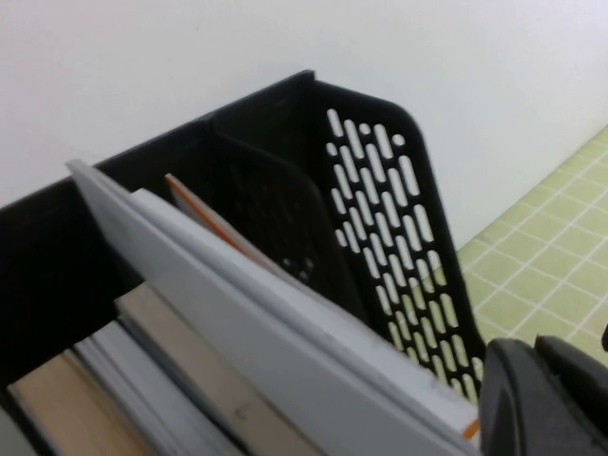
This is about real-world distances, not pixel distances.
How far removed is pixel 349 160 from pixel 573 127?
532 mm

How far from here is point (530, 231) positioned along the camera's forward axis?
0.73 metres

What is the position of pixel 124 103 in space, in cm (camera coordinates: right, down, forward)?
(-10.7, -7.7, 34.4)

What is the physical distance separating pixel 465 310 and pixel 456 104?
0.26m

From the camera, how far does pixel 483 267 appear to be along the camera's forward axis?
0.68m

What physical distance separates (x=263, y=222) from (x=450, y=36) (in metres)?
0.29

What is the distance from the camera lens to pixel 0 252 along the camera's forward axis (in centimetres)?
31.3

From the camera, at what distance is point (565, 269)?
26.13 inches

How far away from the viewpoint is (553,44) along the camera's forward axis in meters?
0.68

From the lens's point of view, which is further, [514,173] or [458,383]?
[514,173]

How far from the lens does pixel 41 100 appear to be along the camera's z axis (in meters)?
0.31

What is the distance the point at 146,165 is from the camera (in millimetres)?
346

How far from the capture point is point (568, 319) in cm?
60.0

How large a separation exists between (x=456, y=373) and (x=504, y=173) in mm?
344

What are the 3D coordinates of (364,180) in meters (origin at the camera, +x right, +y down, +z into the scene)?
(0.042, -0.039, 0.419)

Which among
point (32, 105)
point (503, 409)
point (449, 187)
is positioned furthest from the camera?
point (449, 187)

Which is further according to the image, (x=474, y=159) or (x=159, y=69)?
(x=474, y=159)

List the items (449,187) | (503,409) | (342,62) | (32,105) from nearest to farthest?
(503,409) < (32,105) < (342,62) < (449,187)

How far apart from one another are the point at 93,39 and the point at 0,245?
0.12 m

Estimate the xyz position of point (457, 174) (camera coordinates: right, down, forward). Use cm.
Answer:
(16.6, -6.5, 63.8)

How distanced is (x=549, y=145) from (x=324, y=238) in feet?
1.88

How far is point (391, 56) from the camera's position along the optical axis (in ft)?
1.60

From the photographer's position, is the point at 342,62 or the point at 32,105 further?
the point at 342,62
